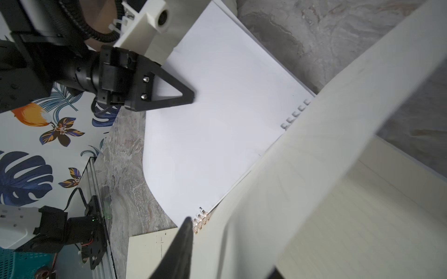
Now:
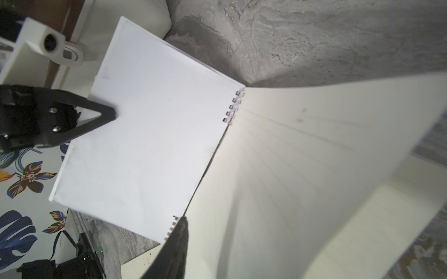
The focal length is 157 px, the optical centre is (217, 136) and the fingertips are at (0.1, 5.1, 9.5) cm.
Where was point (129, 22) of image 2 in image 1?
[218, 5]
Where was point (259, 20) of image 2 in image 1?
[343, 28]
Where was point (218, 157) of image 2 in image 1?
[262, 162]
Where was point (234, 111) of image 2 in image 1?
[295, 118]
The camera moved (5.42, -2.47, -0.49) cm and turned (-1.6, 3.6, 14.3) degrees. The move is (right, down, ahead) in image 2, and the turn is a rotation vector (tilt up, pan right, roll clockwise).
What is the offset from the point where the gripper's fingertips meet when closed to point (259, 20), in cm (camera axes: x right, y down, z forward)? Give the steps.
Same point in image 1: (343, 28)
Lens distortion: small
Without the rotation = (343, 28) rotated by (1.6, -3.6, -14.3) degrees = (300, 0)
Shift in x = 300 − 259 = 41 px
Pixels from centre = 300 − 217 = 83 px
Depth = (focal length × move right − pixels from centre × move ahead) ÷ shift = (157 × 5.42 − 83 × (-0.49)) ÷ 41 = (850.94 − (-40.67)) ÷ 41 = 891.61 ÷ 41 = 21.7 cm
Right of the camera ≈ 6.0 cm
Down from the camera ≈ -15.0 cm
From the fingertips = (right, down, depth) − fingertips = (6.0, -15.0, 21.7) − (0.1, 5.1, 9.5) = (5.9, -20.1, 12.2) cm
Would closing now pinch that exact spot? no
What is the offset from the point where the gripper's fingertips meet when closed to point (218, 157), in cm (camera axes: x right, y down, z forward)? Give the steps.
Same point in image 1: (262, 162)
Lens distortion: small
Without the rotation = (262, 162) rotated by (1.6, -3.6, -14.3) degrees = (256, 147)
Shift in x = 256 − 218 = 38 px
Pixels from centre = 256 − 217 = 39 px
Depth = (focal length × move right − pixels from centre × move ahead) ÷ shift = (157 × 5.42 − 39 × (-0.49)) ÷ 38 = (850.94 − (-19.11)) ÷ 38 = 870.05 ÷ 38 = 22.9 cm
Right of the camera ≈ 0.2 cm
Down from the camera ≈ 2.8 cm
From the fingertips = (right, down, depth) − fingertips = (0.2, 2.8, 22.9) − (0.1, 5.1, 9.5) = (0.1, -2.3, 13.4) cm
Would closing now pinch that exact spot? no
